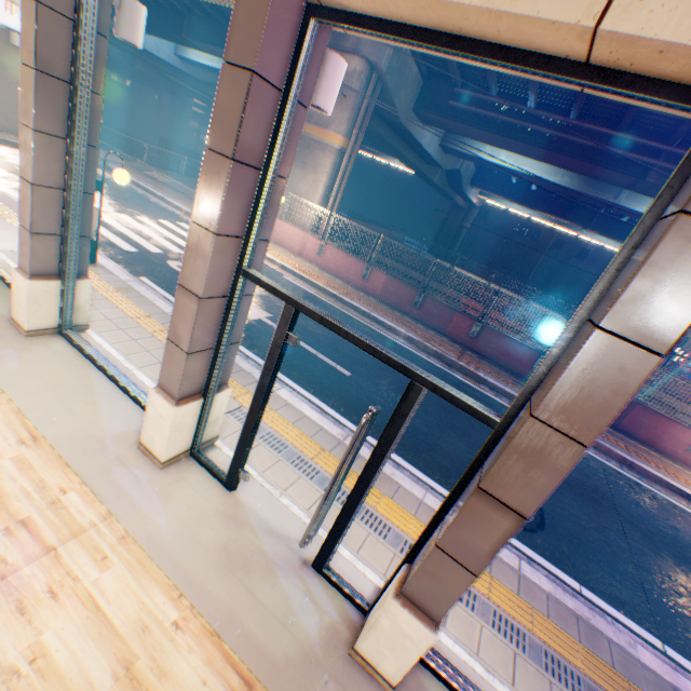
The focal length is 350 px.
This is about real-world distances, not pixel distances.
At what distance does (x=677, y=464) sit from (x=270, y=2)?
13941 millimetres

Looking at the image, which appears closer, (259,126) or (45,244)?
(259,126)

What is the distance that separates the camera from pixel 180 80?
3328 cm

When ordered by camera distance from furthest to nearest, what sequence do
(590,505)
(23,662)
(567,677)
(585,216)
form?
(585,216), (590,505), (567,677), (23,662)

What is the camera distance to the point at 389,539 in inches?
157

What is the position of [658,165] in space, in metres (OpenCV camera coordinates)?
(11.79, -6.78, 13.03)

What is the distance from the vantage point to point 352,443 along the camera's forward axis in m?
2.75

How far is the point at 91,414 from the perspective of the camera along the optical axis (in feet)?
13.0

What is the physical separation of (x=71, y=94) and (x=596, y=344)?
551 cm

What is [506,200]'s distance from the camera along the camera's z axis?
30.8 m

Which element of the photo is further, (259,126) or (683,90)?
(259,126)

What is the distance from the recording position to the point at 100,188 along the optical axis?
21.7ft

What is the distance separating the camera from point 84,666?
224 cm

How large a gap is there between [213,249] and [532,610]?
198 inches

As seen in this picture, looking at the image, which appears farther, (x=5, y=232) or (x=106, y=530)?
(x=5, y=232)

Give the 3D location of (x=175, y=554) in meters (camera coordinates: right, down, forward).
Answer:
(-1.48, 1.82, 3.01)

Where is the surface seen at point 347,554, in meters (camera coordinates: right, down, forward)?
(0.02, 2.19, 3.62)

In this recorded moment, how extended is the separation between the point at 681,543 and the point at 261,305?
10462mm

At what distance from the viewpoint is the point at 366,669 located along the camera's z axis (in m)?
2.79

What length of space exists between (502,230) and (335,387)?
2007 inches

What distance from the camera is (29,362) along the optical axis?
4.27m

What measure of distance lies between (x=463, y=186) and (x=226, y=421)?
32919 millimetres

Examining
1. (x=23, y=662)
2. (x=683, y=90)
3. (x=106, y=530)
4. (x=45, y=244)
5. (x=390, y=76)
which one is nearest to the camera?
(x=683, y=90)
